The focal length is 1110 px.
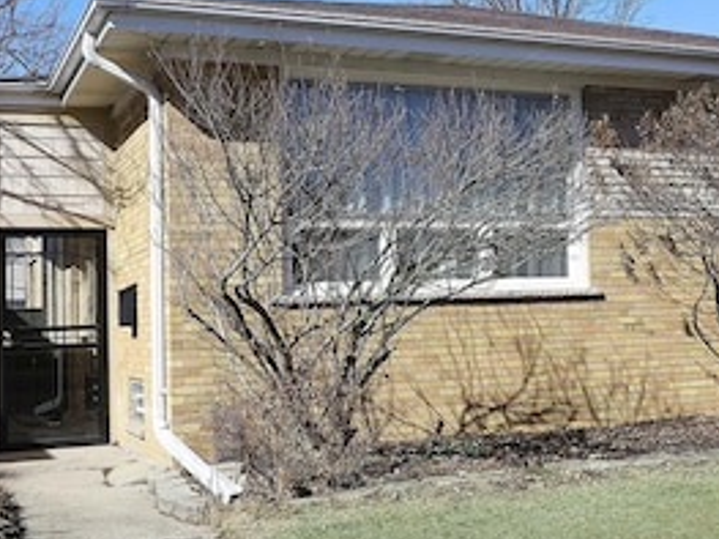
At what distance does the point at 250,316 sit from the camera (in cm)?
802

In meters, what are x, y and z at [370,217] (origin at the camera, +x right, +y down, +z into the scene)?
(0.09, -0.36, 7.75)

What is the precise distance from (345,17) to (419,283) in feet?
7.69

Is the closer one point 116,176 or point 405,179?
point 405,179

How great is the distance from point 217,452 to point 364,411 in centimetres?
112

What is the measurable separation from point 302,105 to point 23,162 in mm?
4066

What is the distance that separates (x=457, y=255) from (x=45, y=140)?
17.2 ft

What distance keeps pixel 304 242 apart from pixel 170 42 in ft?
7.38

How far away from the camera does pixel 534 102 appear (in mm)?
9766

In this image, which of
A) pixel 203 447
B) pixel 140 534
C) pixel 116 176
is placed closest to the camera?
pixel 140 534

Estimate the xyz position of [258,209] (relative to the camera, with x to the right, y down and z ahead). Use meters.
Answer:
(-0.65, -0.40, 7.57)

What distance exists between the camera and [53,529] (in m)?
7.14

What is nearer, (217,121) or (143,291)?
(217,121)

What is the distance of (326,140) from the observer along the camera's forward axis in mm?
7398

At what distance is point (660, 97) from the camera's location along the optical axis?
10020 mm

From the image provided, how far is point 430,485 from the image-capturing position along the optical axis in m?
7.34

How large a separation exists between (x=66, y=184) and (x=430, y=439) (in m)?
4.62

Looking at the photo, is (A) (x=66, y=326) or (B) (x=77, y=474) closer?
(B) (x=77, y=474)

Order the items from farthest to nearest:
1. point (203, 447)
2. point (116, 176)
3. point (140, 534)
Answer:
point (116, 176) → point (203, 447) → point (140, 534)

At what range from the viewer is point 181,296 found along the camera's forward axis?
8.30 m

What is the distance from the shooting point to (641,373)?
9.80 m

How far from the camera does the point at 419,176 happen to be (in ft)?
25.3

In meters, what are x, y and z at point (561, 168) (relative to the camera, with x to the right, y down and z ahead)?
(1.60, -0.80, 8.64)
